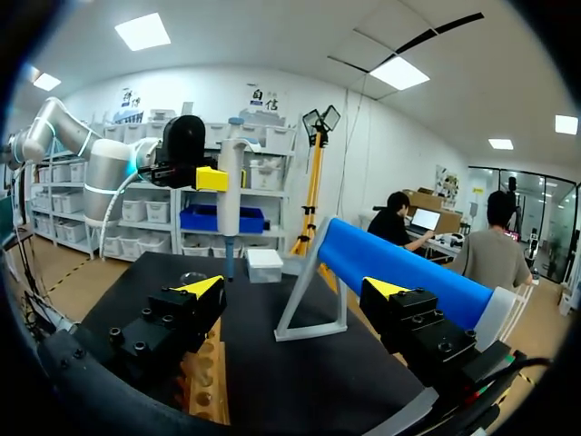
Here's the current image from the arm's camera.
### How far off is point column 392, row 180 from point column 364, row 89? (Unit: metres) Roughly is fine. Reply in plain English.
Straight line: 1.6 m.

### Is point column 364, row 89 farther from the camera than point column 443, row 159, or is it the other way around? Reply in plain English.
It would be point column 443, row 159.

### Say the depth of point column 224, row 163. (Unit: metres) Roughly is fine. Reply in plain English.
Close to 0.2 m.

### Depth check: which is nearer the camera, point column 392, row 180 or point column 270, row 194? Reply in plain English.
Should be point column 270, row 194.

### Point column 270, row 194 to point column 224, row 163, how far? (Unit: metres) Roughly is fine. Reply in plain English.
It's about 1.7 m.

